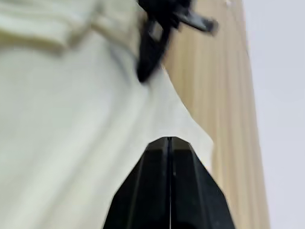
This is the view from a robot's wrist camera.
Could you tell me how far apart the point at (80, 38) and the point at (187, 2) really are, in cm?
13

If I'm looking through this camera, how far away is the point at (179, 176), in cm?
6

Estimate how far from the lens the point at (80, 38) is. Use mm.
193

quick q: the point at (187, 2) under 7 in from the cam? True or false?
False

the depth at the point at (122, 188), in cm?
6

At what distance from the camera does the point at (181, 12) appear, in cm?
22

